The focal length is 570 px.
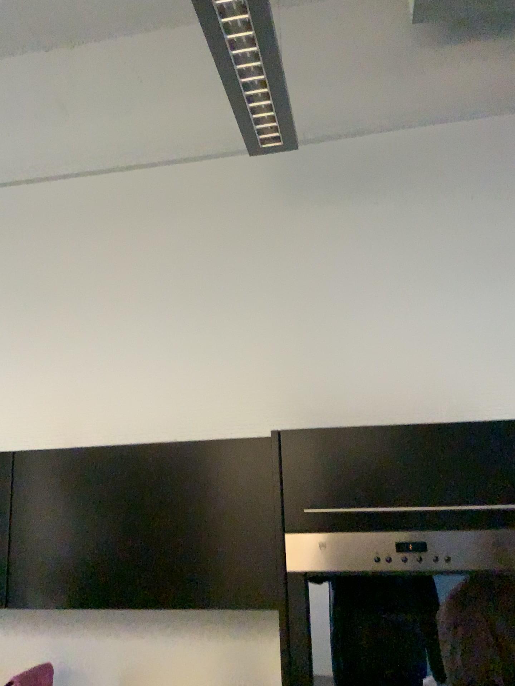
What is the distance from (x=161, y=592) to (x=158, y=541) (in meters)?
0.13

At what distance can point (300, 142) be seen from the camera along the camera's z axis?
2145 mm

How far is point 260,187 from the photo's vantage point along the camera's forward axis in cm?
214

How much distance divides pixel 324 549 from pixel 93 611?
1022mm

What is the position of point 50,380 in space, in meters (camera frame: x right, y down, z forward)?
(-0.77, 0.17, 2.14)

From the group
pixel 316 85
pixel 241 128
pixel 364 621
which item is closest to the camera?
pixel 364 621

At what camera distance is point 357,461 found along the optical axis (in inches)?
50.9

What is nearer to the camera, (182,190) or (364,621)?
(364,621)

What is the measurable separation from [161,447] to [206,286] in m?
0.67

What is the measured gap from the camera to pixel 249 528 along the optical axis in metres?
1.55

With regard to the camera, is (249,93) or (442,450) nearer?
(442,450)

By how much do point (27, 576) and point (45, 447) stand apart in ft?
1.70

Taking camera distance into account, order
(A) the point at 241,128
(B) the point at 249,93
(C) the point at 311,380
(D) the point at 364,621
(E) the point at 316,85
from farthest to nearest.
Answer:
(E) the point at 316,85, (C) the point at 311,380, (A) the point at 241,128, (B) the point at 249,93, (D) the point at 364,621

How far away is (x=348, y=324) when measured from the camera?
1.97m

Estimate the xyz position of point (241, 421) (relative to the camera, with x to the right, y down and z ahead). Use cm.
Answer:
(-5, 29, 198)

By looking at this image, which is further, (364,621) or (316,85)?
(316,85)

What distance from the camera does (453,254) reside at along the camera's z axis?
196 centimetres

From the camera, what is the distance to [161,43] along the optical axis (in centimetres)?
236

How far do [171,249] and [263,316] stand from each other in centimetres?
44

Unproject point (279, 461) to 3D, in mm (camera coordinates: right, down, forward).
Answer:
(60, 331, 1511)

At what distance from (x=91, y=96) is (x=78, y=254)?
26.9 inches

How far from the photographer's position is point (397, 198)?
6.69ft

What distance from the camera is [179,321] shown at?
2.09 metres
